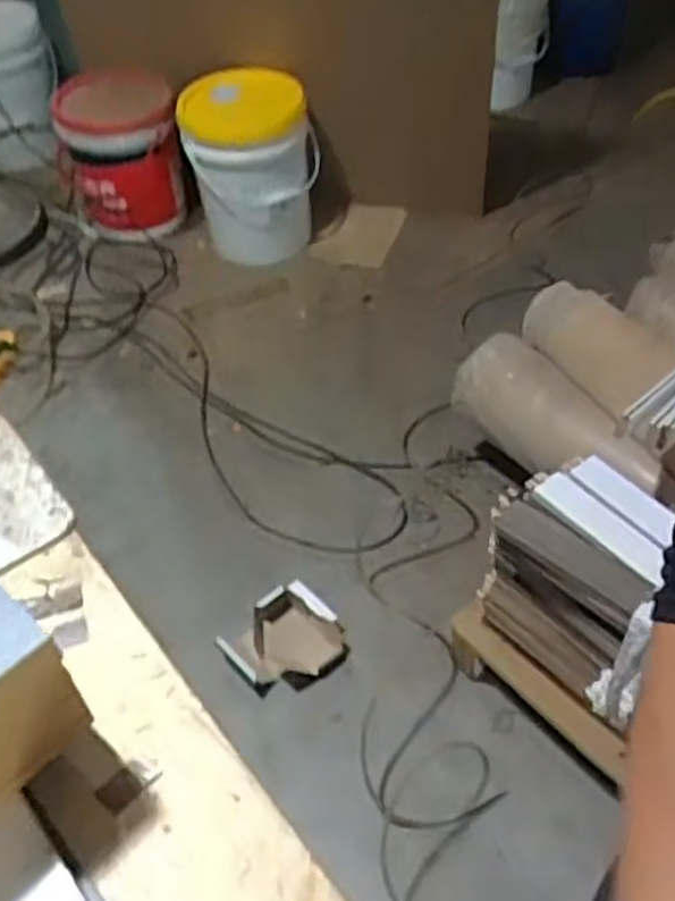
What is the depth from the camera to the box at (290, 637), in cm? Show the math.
Edge pixels: (244, 680), (329, 606)
Actual size parallel to the image plane ~ 19.0 cm
Size in the image = sqrt((329 - 244)**2 + (680 - 606)**2) = 113 px
Focal length ~ 870 px
Depth = focal length * actual size / size in the image = 870 * 19.0 / 113 = 146.3 cm
